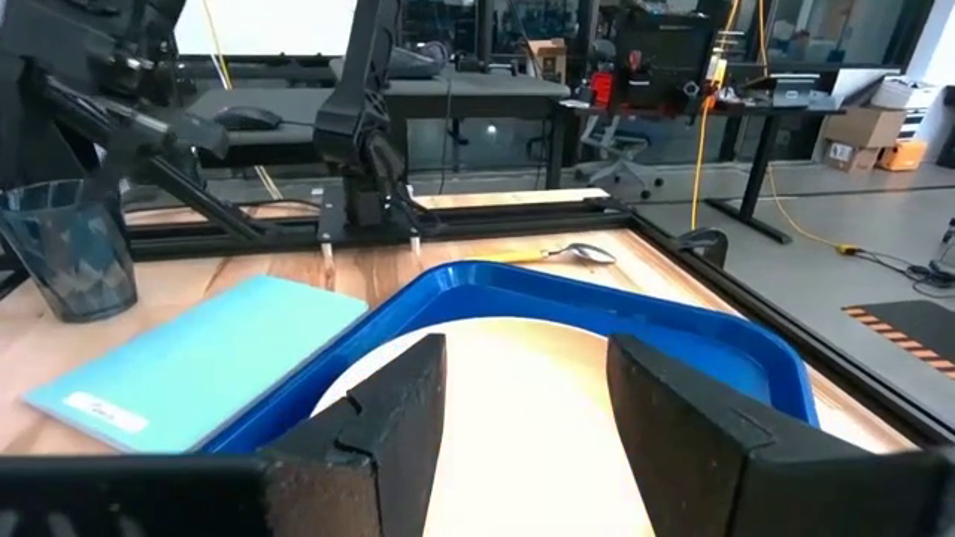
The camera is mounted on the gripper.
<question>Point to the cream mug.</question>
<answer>I'd need a view that shows the cream mug, and this one doesn't.</answer>
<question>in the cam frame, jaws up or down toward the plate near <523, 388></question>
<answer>down</answer>
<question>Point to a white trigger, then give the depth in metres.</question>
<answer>This photo doesn't show any white trigger.</answer>
